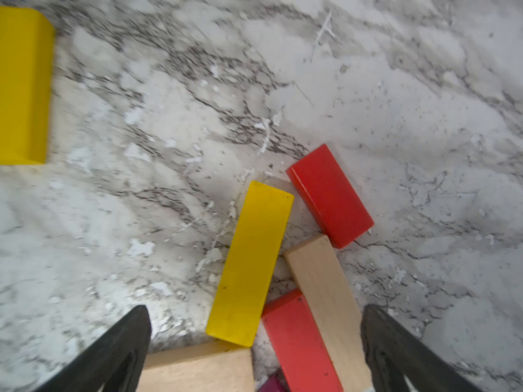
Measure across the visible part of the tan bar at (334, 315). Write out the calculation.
Physical size ≈ 2.9 cm
Edges: (316, 324), (358, 306)
Apparent size = √((358 − 316)² + (324 − 306)²) = 46 px
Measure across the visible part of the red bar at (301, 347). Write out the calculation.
Physical size ≈ 3.0 cm
Edges: (277, 357), (322, 339)
Apparent size = √((322 − 277)² + (357 − 339)²) = 48 px
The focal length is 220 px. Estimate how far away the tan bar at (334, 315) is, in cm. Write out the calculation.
Depth = focal length × physical size / apparent size = 220 × 2.9 / 46 = 13.9 cm
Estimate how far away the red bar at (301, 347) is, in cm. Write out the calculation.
Depth = focal length × physical size / apparent size = 220 × 3.0 / 48 = 13.8 cm
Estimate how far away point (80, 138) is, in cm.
14.7
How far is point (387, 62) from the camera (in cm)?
17.4
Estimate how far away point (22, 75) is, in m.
0.133
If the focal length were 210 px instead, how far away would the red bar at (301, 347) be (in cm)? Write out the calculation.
Depth = focal length × physical size / apparent size = 210 × 3.0 / 48 = 13.1 cm
